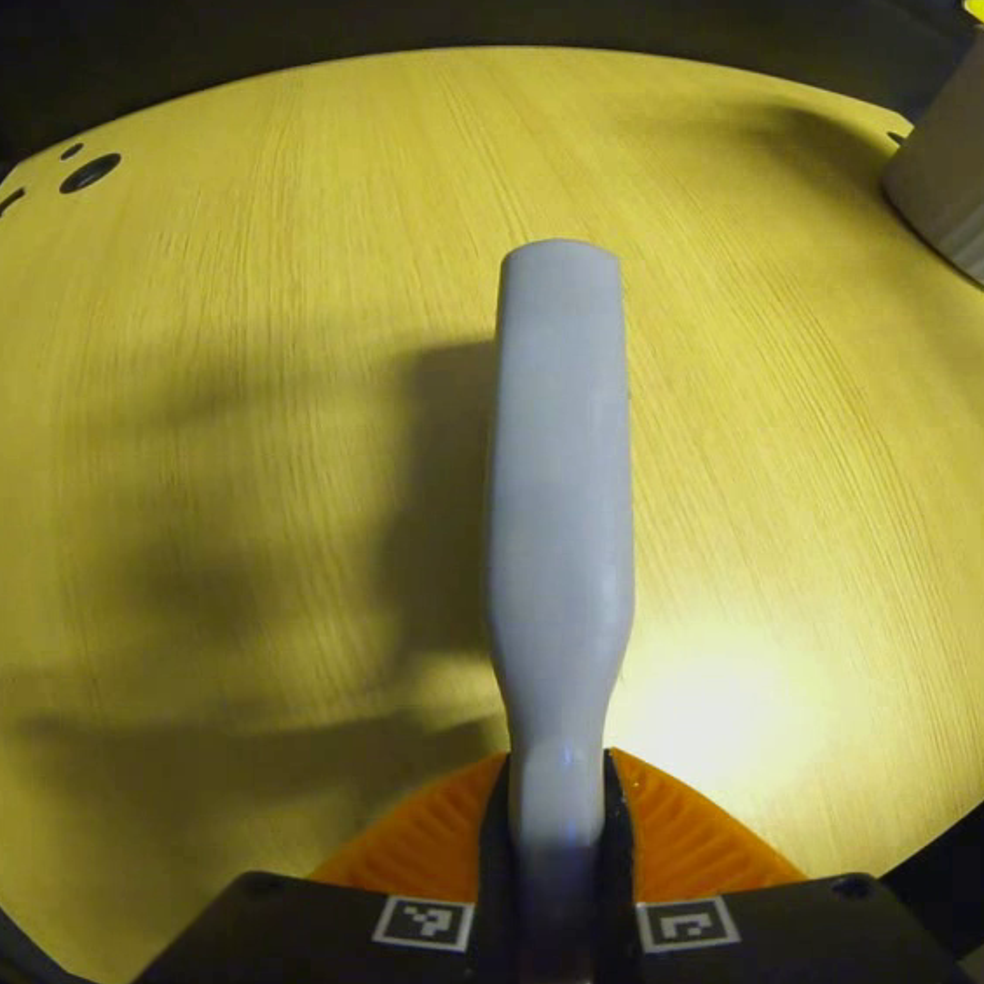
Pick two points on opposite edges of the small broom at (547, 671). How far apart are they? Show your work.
Physical span ≈ 2.3 cm
Edge pixels: (498, 671), (618, 671)
Apparent span = 618 − 498 = 120 px
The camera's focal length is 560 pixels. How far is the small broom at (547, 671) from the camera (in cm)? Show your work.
Distance = focal length × physical span / apparent span = 560 × 2.3 / 120 = 10.7 cm
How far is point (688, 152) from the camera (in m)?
0.27
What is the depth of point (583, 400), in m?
0.11
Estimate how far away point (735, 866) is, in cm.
7.8
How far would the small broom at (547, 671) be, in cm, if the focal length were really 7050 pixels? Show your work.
Distance = focal length × physical span / apparent span = 7050 × 2.3 / 120 = 135.1 cm
